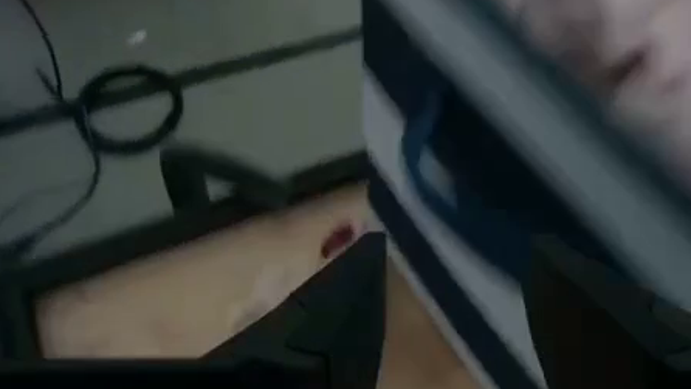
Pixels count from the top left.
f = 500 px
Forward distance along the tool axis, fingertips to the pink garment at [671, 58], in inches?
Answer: 3.8 inches
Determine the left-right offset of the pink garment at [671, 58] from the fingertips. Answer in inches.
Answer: 3.5 inches right
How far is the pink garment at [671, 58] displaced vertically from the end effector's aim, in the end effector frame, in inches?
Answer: 1.2 inches up
